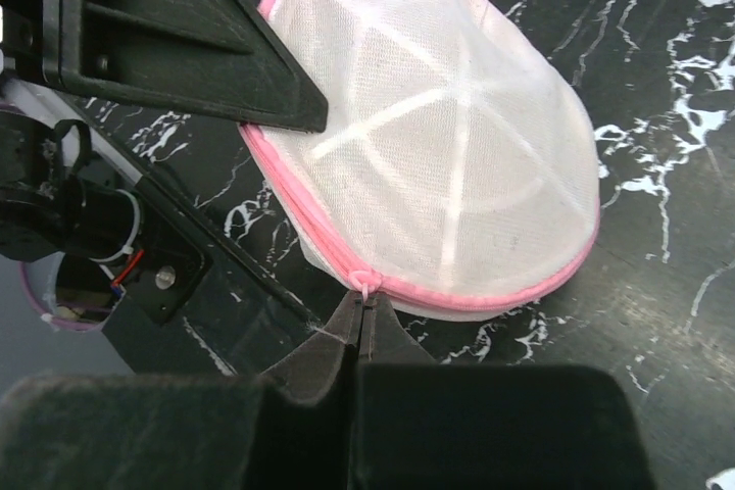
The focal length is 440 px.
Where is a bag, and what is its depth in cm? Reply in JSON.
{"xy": [437, 194], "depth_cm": 16.2}
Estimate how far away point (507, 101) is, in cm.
17.0
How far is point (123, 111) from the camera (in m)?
0.434
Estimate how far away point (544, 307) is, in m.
0.265
